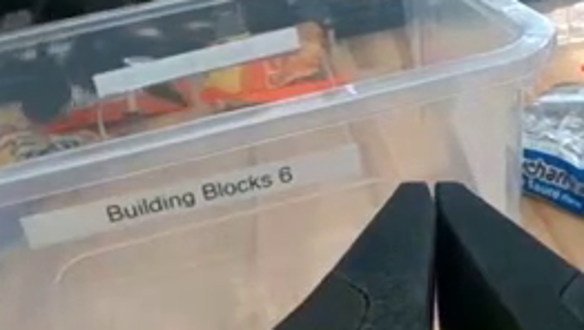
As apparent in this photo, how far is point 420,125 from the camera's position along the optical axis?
0.243 m

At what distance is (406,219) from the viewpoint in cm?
9.0

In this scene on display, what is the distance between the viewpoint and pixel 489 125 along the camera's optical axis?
24.9cm

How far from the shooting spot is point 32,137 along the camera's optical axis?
14.94 inches

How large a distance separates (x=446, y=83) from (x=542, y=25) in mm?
52

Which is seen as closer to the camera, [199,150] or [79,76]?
[199,150]

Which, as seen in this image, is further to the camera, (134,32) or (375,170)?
(134,32)

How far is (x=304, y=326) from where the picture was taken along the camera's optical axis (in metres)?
0.066

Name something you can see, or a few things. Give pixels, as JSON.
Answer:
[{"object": "clear bin", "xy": [186, 134]}]

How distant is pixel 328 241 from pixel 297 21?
0.168 meters

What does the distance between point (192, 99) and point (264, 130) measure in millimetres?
176

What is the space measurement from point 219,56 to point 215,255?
0.161 m

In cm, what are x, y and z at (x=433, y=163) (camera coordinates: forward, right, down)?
(25.3, 5.0, -0.1)

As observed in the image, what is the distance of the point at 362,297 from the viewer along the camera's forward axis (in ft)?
0.232

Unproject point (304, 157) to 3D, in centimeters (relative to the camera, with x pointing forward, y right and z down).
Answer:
(23.7, 0.5, -0.3)

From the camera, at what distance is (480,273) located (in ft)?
0.252

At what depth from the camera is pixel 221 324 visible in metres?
0.270
